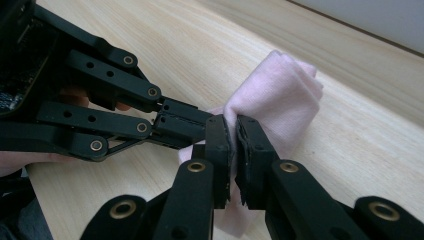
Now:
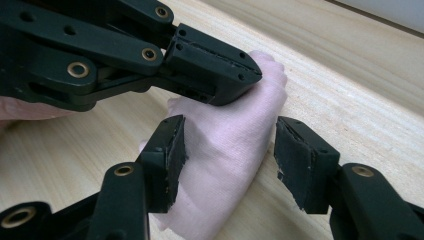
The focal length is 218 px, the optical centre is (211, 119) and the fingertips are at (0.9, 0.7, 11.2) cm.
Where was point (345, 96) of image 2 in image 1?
[358, 110]
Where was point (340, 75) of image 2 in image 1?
[354, 91]
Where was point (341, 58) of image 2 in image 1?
[356, 76]
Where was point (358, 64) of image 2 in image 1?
[371, 82]
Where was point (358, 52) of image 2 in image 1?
[371, 71]
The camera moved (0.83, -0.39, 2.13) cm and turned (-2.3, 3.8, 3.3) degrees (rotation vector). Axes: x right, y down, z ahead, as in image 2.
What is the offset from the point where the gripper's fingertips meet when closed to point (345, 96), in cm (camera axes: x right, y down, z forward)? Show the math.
Match in image 1: (358, 110)
Lens distortion: small
With the camera's turn undone = (358, 110) rotated by (2.3, -3.8, -3.3) degrees = (337, 94)
Disparity in x = 337 - 345 = -8 px, too small to triangulate
Depth ~ 11.8 cm
Right of the camera = (x - centre x) * depth / focal length = (345 - 211) * 11.8 / 218 = 7.3 cm
Down from the camera = (y - centre y) * depth / focal length = (96 - 119) * 11.8 / 218 = -1.2 cm
Offset = (right, down, depth) - fingertips = (7.3, -1.2, 11.8) - (0.9, 0.7, 11.2) = (6.4, -1.9, 0.6) cm
Would the fingertips close on that exact spot? no
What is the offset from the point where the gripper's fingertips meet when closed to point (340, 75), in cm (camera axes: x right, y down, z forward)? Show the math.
Match in image 1: (354, 91)
Lens distortion: small
With the camera's turn undone = (354, 91) rotated by (2.3, -3.8, -3.3) degrees = (333, 76)
Disparity in x = 333 - 340 = -7 px, too small to triangulate
Depth ~ 12.3 cm
Right of the camera = (x - centre x) * depth / focal length = (340 - 211) * 12.3 / 218 = 7.3 cm
Down from the camera = (y - centre y) * depth / focal length = (75 - 119) * 12.3 / 218 = -2.5 cm
Offset = (right, down, depth) - fingertips = (7.3, -2.5, 12.3) - (0.9, 0.7, 11.2) = (6.4, -3.2, 1.1) cm
Would the fingertips close on that exact spot? no
